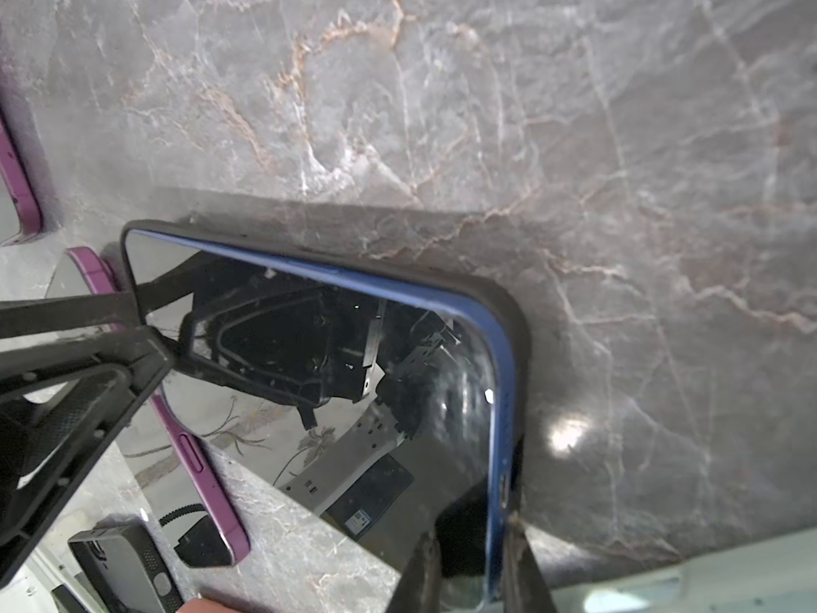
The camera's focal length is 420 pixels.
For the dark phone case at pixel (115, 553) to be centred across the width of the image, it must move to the right.
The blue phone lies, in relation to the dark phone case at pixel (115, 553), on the right side of it in the image.
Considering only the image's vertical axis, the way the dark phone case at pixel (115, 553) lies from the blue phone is down.
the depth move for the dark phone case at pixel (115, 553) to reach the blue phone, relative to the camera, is closer
